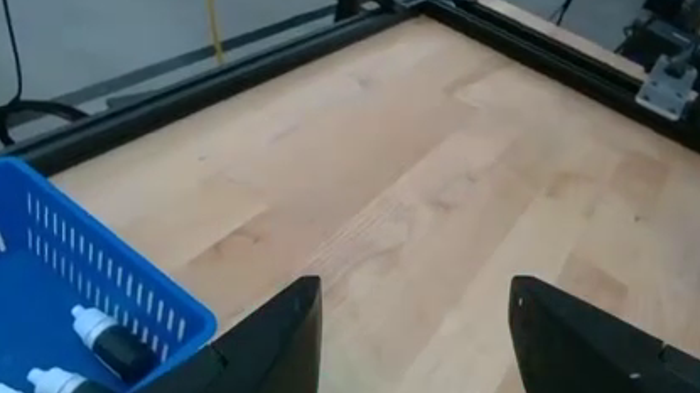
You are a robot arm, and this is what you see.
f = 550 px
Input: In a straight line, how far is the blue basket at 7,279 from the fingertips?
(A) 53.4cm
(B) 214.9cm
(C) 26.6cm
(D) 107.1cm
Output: C
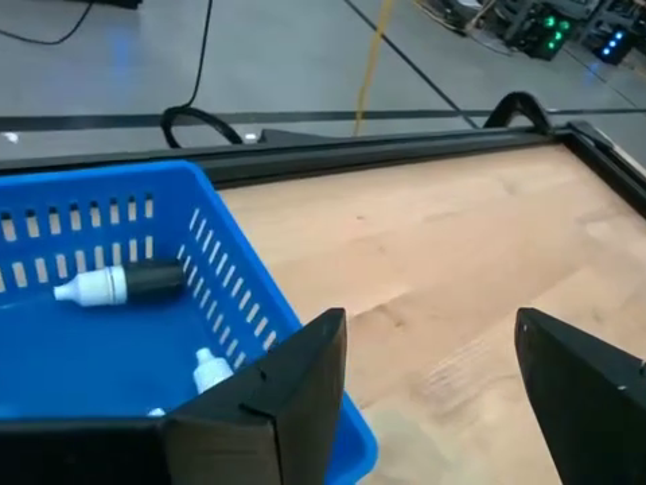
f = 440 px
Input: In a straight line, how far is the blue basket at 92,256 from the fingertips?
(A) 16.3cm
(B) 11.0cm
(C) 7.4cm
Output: A
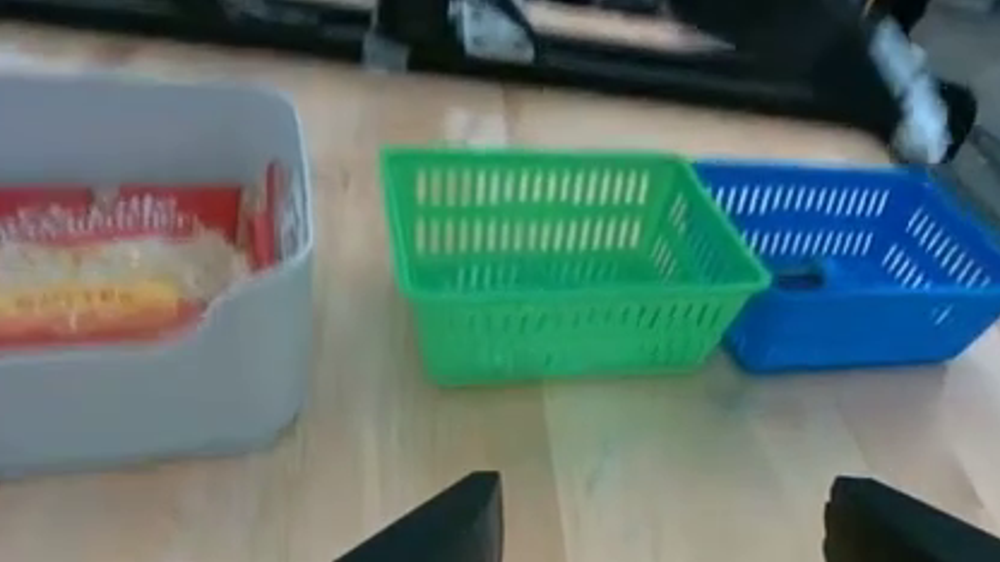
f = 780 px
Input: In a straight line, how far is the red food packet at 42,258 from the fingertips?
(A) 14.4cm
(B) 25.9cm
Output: B
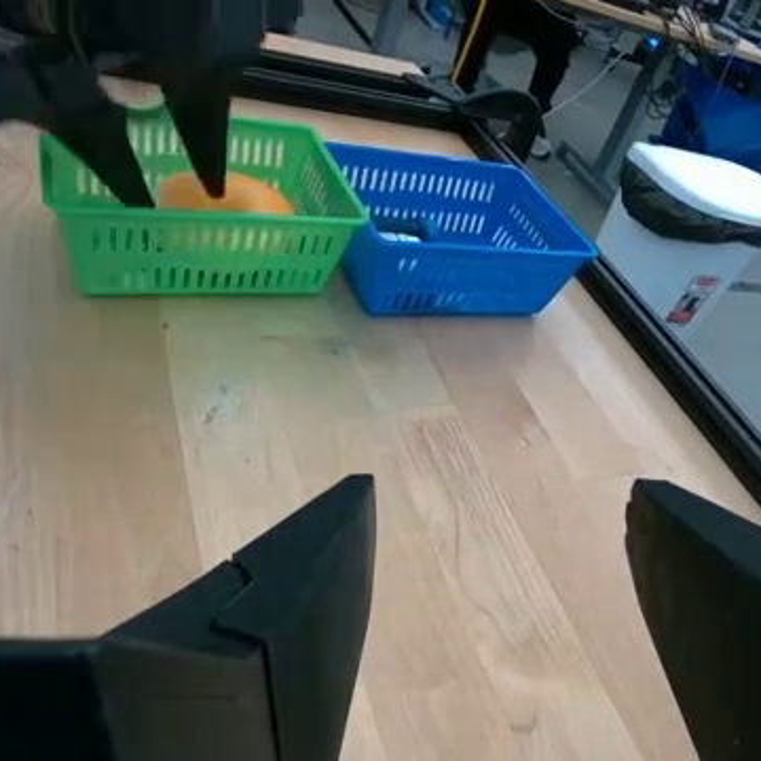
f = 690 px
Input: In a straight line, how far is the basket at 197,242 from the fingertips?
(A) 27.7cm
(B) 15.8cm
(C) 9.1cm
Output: A
